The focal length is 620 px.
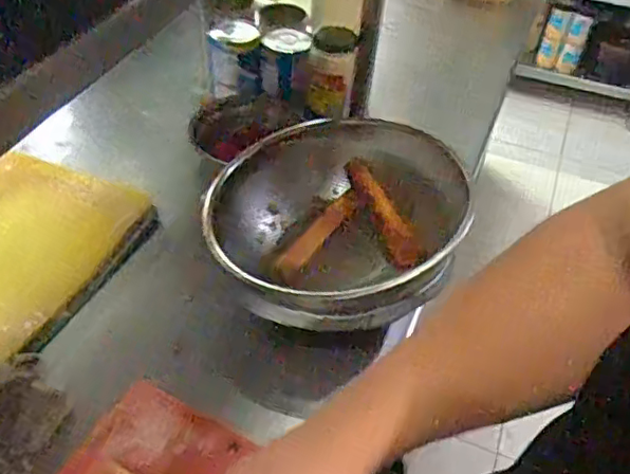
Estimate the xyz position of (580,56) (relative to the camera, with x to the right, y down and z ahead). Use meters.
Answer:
(1.004, -0.681, 2.333)

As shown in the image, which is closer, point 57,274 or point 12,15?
point 57,274

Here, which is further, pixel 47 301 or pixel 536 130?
pixel 536 130

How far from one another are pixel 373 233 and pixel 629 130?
6.444ft

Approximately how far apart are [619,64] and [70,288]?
2.35 metres

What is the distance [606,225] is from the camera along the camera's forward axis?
357 mm

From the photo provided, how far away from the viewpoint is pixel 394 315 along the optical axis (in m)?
0.57

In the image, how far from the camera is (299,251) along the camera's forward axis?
27.57 inches

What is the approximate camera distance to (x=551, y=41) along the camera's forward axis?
2222mm

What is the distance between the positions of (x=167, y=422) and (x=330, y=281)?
0.763 feet

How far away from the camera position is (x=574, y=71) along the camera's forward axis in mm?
2376

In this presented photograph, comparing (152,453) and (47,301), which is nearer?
(152,453)

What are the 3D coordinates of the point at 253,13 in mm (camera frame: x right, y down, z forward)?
(-87, -313, 864)

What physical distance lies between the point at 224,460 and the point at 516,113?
196.7cm

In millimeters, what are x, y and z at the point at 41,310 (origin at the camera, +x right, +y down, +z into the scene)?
(-291, 78, 658)

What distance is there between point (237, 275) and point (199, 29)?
0.42 m

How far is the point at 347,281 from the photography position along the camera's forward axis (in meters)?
0.69

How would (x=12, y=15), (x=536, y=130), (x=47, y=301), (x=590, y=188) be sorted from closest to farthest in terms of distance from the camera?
(x=47, y=301) < (x=12, y=15) < (x=590, y=188) < (x=536, y=130)

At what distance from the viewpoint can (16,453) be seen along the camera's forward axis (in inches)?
20.76

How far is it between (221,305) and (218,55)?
0.42 metres

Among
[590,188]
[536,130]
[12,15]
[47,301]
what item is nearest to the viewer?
[47,301]

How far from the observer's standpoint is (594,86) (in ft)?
7.19

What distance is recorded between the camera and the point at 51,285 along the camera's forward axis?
2.192 ft
